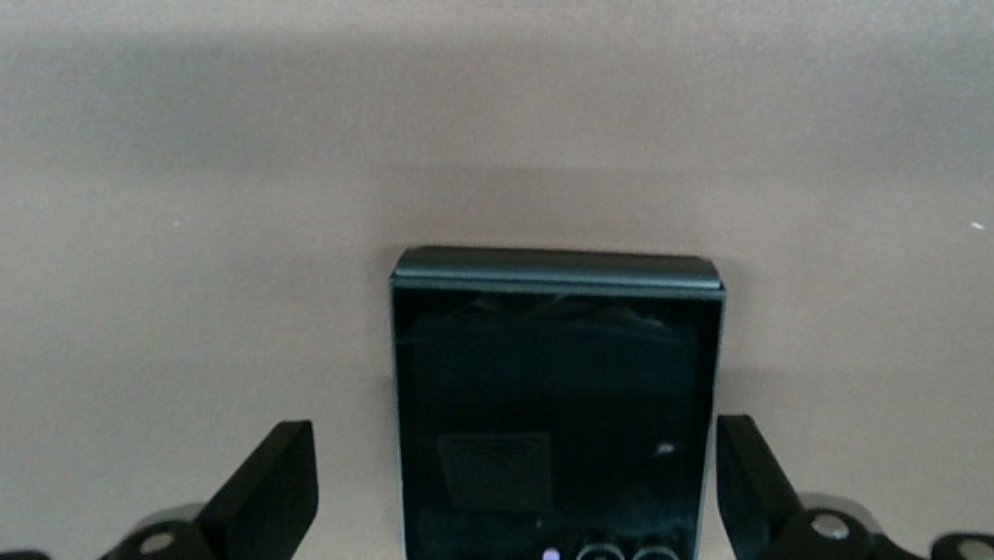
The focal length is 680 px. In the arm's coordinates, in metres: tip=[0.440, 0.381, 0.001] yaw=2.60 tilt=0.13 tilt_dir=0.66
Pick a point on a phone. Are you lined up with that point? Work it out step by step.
Phone: at (556, 420)
Where the gripper would land: (517, 430)
Error right in the picture ≈ 0.010 m
Error up in the picture ≈ 0.011 m
Picture right, in the arm's axes = (cos(yaw), sin(yaw)) = (cos(2.60), sin(2.60)) = (-0.857, 0.516)
Picture up, in the arm's axes = (-sin(yaw), cos(yaw)) = (-0.516, -0.857)
Move = error right × picture right + error up × picture up = 0.010 × (-0.857, 0.516) + 0.011 × (-0.516, -0.857) = (-0.014, -0.004) m
Target = tip + move = (0.440, 0.381) + (-0.014, -0.004) = (0.426, 0.377) m
Length of the move = √((-0.014)² + (-0.004)²) = 0.015 m
Lined up (within 0.02 m)? 0.015 < 0.02, so yes
